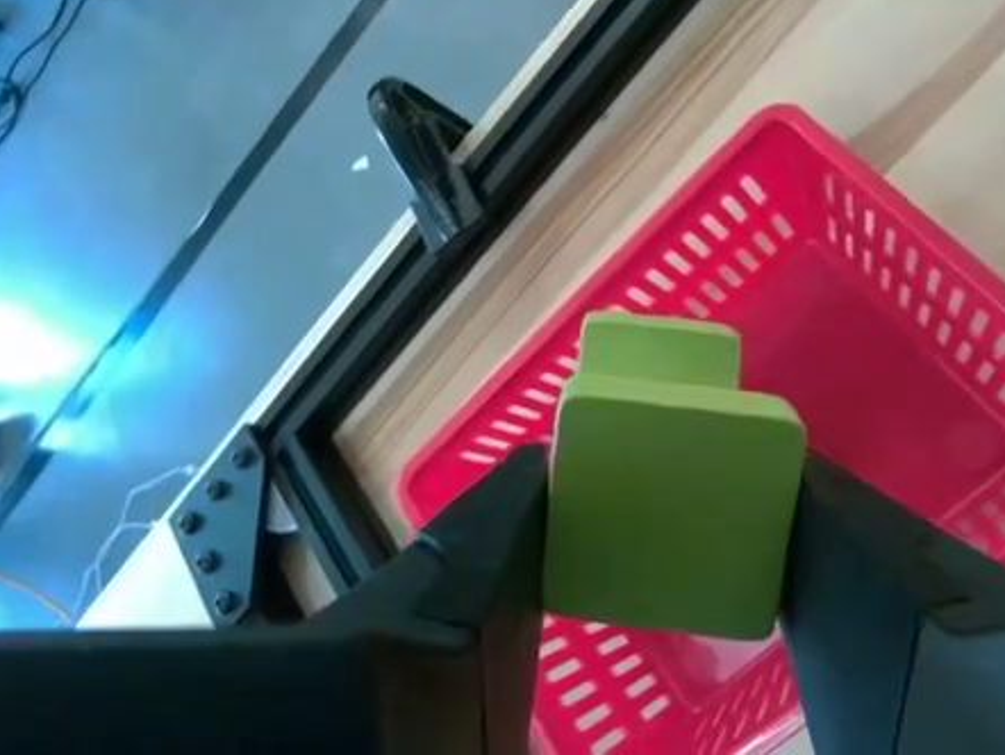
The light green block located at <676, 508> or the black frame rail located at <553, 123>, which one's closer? Of the black frame rail located at <553, 123> and the light green block located at <676, 508>, the lower depth value goes to the light green block.
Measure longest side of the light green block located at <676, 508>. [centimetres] The longest measurement of the light green block located at <676, 508> is around 4.2 cm.
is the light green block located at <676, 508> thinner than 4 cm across Yes.
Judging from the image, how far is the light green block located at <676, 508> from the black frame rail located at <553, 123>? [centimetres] The distance separating the light green block located at <676, 508> and the black frame rail located at <553, 123> is roughly 20.9 cm.
